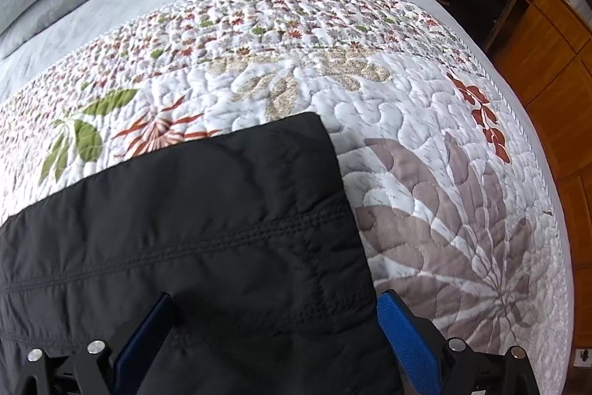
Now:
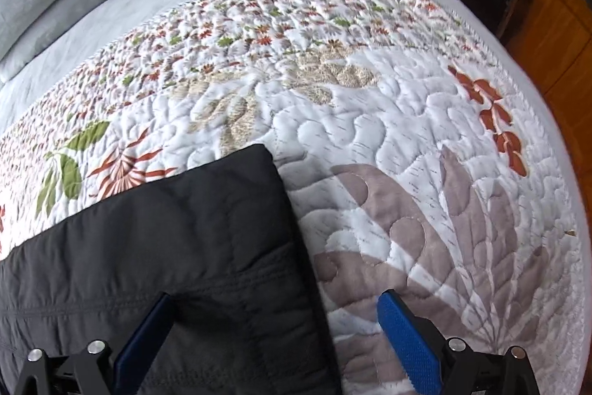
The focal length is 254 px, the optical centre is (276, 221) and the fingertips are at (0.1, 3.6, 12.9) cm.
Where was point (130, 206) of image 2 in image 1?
[174, 159]
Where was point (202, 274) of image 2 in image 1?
[261, 217]
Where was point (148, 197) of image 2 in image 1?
[196, 151]
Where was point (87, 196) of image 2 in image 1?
[111, 157]
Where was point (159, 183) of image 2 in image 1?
[205, 140]
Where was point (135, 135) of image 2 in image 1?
[170, 101]
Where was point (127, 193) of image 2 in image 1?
[169, 148]
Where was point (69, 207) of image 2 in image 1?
[85, 169]
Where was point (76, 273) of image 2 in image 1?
[98, 232]
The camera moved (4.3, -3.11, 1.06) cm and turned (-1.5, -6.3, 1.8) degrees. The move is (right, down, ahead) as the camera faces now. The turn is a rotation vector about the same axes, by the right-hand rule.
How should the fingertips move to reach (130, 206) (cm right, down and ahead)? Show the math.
In image 1: (174, 159)
Lens distortion: too large to triangulate
Depth by eye ≈ 13.7 cm
Right of the camera ≈ -8.9 cm
Down from the camera ≈ -0.9 cm
From the fingertips = (right, down, depth) - fingertips = (-8.9, -0.9, 13.7) - (0.1, 3.6, 12.9) = (-9.0, -4.5, 0.8) cm
Between the fingers? no
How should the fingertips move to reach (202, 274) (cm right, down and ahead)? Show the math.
In image 1: (261, 217)
Lens distortion: small
With the camera's turn undone = (261, 217) rotated by (1.5, 6.3, -1.8) degrees = (289, 210)
Parallax in x = 289 - 202 = 87 px
Pixels from centre = 289 - 276 = 13 px
Depth = (focal length · move right - pixels from centre · move ahead) / parallax = (254 · 4.3 - 13 · 1.06) / 87 = (1092.2 - 13.78) / 87 = 1078.42 / 87 = 12.4 cm
Right of the camera ≈ -3.8 cm
Down from the camera ≈ 2.7 cm
From the fingertips = (right, down, depth) - fingertips = (-3.8, 2.7, 12.4) - (0.1, 3.6, 12.9) = (-3.9, -0.9, -0.5) cm
Between the fingers? maybe
